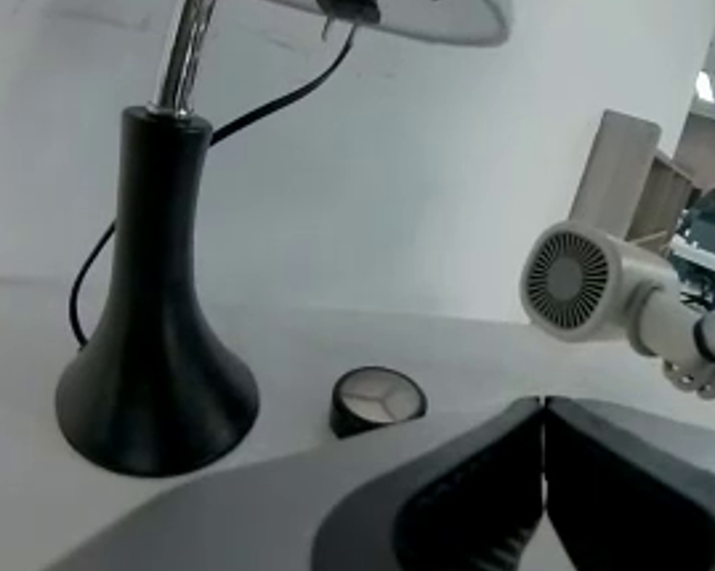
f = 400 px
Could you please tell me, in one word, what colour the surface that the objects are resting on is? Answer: White
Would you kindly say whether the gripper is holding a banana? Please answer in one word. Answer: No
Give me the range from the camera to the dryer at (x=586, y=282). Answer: Maybe 7.7 inches.
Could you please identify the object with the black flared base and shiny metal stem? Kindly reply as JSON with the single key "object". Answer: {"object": "lamp"}
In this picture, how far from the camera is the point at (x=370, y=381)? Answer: Estimated at 9.3 inches.
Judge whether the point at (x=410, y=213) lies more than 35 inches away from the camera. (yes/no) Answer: No.
